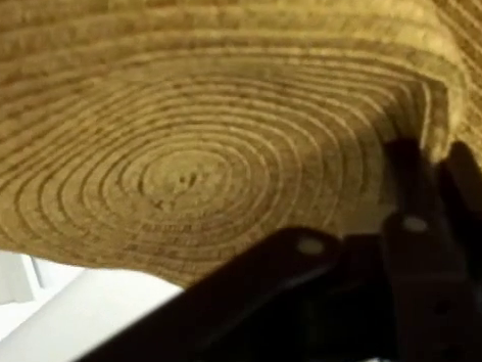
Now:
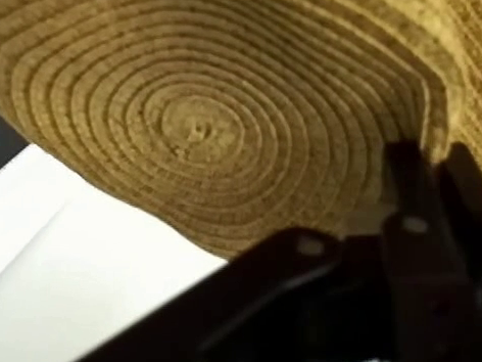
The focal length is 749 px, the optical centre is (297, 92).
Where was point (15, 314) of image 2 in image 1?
[68, 333]
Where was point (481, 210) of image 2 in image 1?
on the gripper
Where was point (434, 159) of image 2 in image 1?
on the gripper
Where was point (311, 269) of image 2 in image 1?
on the gripper
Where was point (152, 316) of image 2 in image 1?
on the gripper
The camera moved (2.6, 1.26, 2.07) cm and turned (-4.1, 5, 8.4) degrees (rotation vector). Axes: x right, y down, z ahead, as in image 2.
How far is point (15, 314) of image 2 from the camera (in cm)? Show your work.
Same point in image 1: (68, 333)
Lens distortion: small
Corrected for the turn = (68, 333) rotated by (4.1, -5, -8.4) degrees = (35, 317)
Disparity in x = 35 - 15 = 20 px
Pixels from centre = 35 - 297 = -262 px
Depth = (focal length · move right - pixels from centre · move ahead) / disparity = (749 · 2.6 - (-262) · 2.07) / 20 = (1947.4 - (-542.34)) / 20 = 2489.74 / 20 = 124.5 cm
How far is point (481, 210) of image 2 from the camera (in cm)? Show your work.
Same point in image 1: it moves with the camera, so can't triangulate
Depth by eye ≈ 13.3 cm
